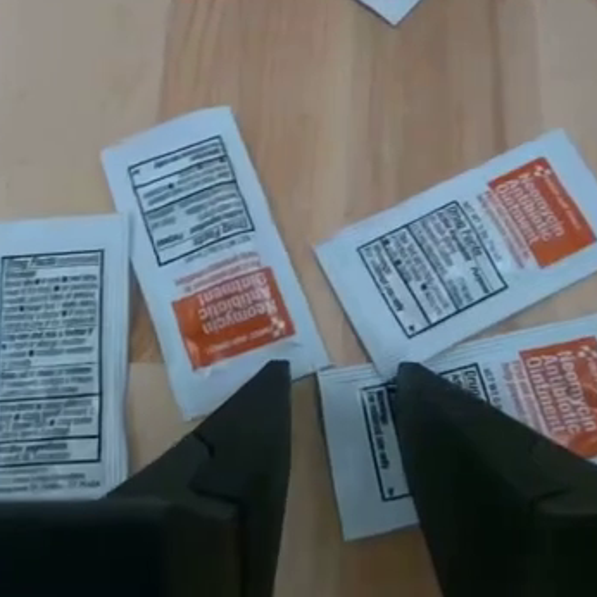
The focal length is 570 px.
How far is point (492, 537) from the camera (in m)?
0.067
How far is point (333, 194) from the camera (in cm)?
11.7
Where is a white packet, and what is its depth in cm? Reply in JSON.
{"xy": [213, 266], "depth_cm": 11.4}
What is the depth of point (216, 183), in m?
0.118
